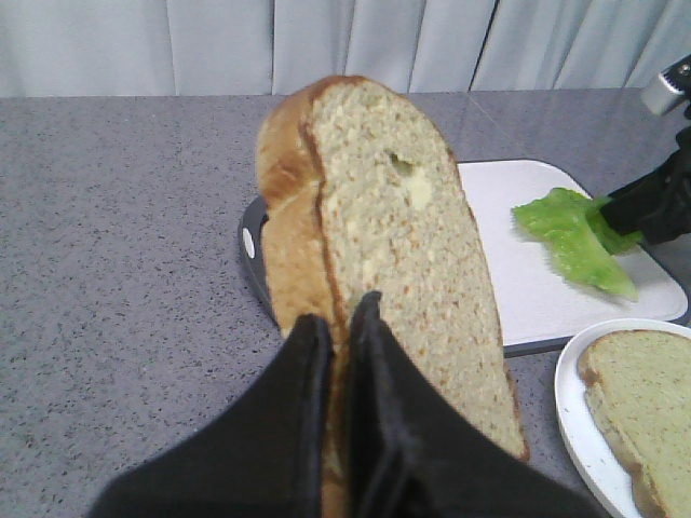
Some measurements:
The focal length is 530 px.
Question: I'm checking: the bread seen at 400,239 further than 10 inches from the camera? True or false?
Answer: False

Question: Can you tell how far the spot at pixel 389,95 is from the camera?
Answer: The camera is 16.7 centimeters from the spot at pixel 389,95.

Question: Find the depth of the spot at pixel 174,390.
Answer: 33.5 centimeters, roughly.

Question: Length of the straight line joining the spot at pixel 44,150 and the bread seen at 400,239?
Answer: Close to 49.0 centimeters.

